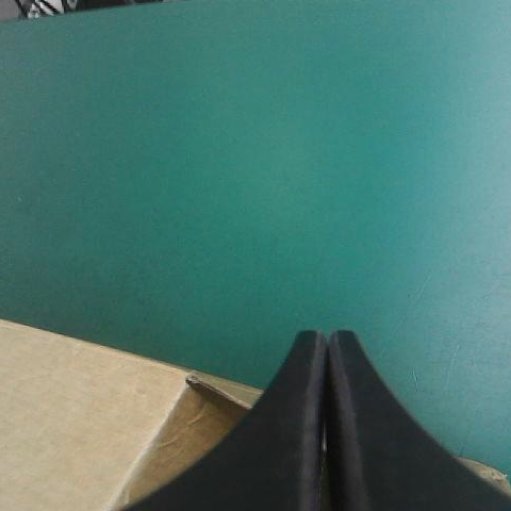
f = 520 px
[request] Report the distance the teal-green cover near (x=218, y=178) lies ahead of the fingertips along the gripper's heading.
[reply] 38.1 cm in the pointing direction.
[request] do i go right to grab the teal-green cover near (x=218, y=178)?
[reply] no
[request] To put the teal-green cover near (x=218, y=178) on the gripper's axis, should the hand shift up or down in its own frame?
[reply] The gripper should go down.
